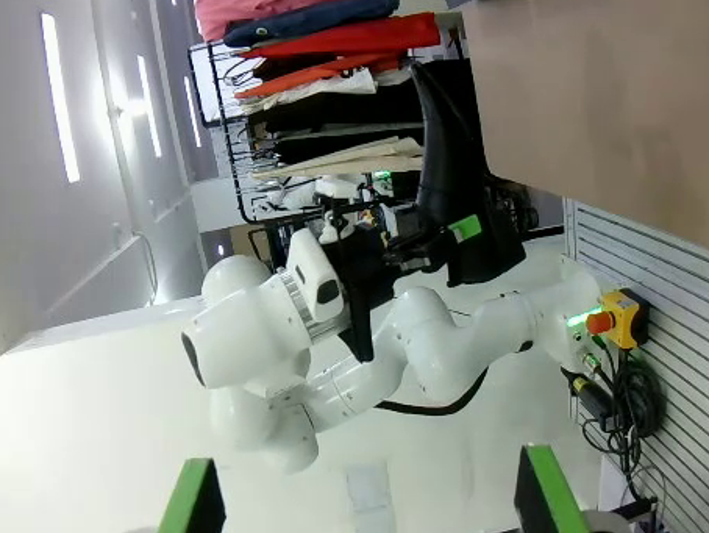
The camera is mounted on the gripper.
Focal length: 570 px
the spot at x=659, y=130 depth value: 563 millimetres
the spot at x=611, y=200 depth from viewpoint: 710 millimetres
the spot at x=211, y=213 z-depth: 6351 millimetres
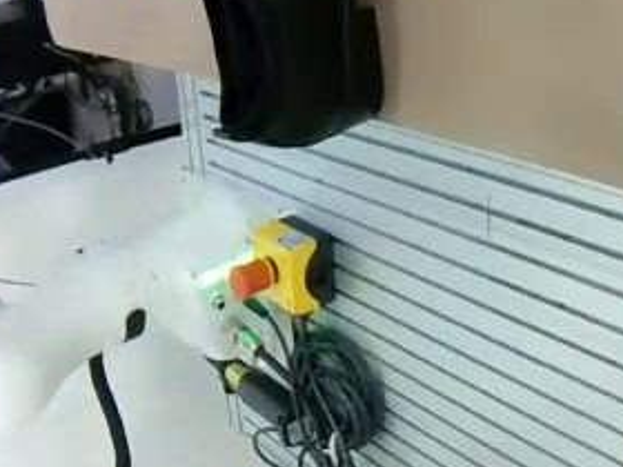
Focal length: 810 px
the spot at x=601, y=314 depth value: 582 millimetres
the spot at x=515, y=203 depth from viewpoint: 622 millimetres
the spot at x=205, y=230 z-depth: 938 millimetres
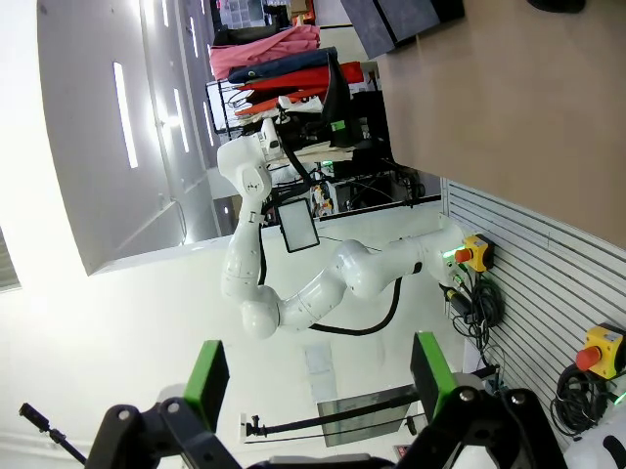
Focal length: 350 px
the spot at x=429, y=181 depth value: 2947 millimetres
the spot at x=315, y=59 depth from viewpoint: 1903 millimetres
the spot at x=210, y=21 z-depth: 6116 millimetres
